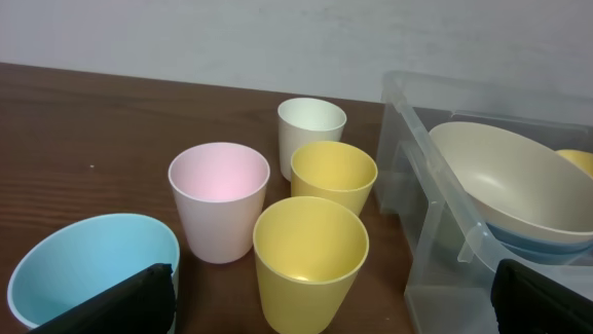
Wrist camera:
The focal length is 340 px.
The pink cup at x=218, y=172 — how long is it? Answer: 101 mm
